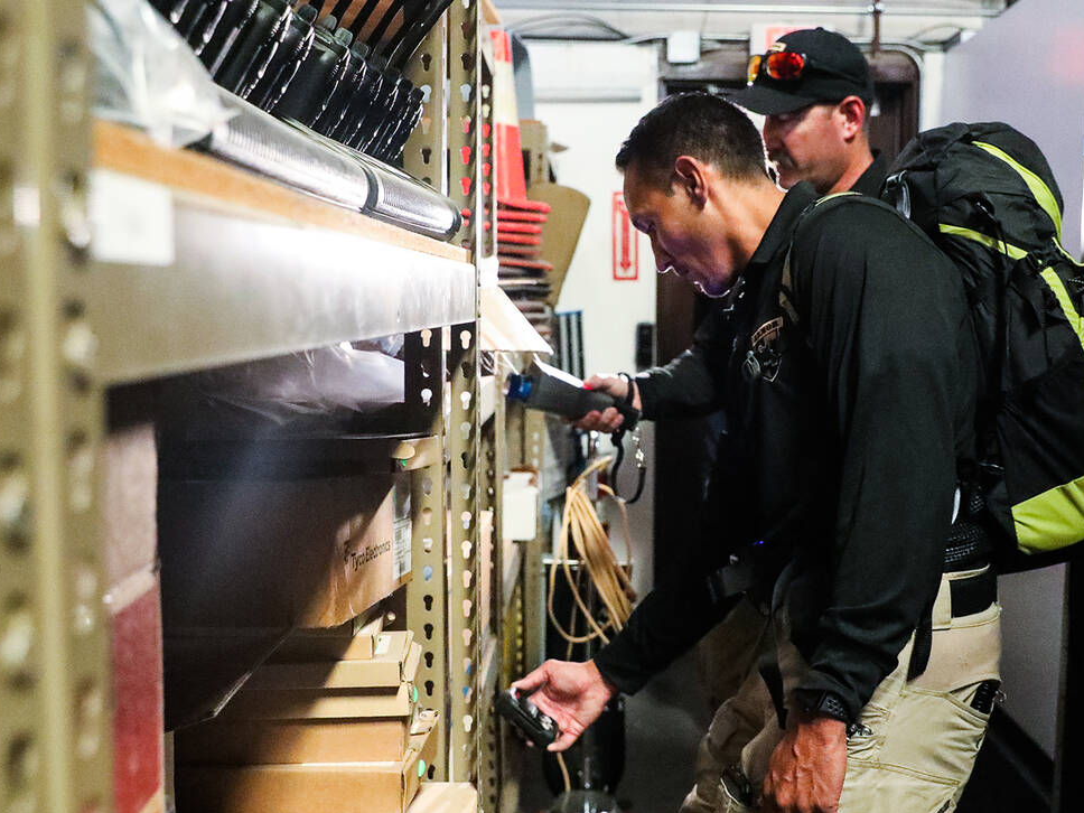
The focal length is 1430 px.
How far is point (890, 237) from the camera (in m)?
1.87
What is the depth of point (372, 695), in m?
1.68
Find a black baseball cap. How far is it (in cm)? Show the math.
Location: (815, 78)
Edges: (728, 99), (865, 58)
Apparent size = sqrt((865 - 728)**2 + (99 - 58)**2) = 143 px
Real size ~ 27.0 cm
Distance = focal length * real size / apparent size = 1430 * 27.0 / 143 = 270.0 cm
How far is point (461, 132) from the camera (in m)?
1.93
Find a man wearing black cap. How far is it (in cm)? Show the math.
Location: (815, 112)
Edges: (786, 35), (847, 189)
Apparent size = sqrt((847 - 786)**2 + (189 - 35)**2) = 166 px
Real size ~ 31.6 cm
Distance = focal length * real size / apparent size = 1430 * 31.6 / 166 = 272.2 cm
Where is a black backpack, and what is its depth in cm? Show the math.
Location: (1021, 332)
Edges: (969, 127), (1077, 541)
Apparent size = sqrt((1077 - 969)**2 + (541 - 127)**2) = 428 px
Real size ~ 59.8 cm
Distance = focal length * real size / apparent size = 1430 * 59.8 / 428 = 199.8 cm
